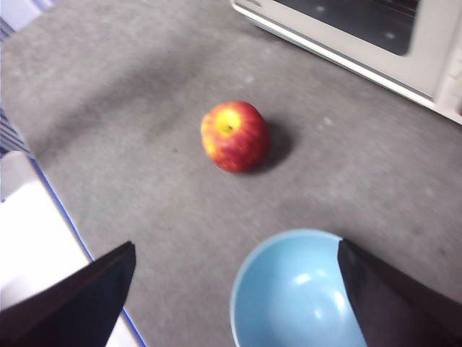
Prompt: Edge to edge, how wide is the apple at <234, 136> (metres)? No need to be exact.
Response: about 0.07 metres

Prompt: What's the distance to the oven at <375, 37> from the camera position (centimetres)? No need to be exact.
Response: about 31 centimetres

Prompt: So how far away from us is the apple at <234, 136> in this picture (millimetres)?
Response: about 326 millimetres

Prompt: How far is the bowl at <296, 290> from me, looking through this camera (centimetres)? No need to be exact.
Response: about 29 centimetres

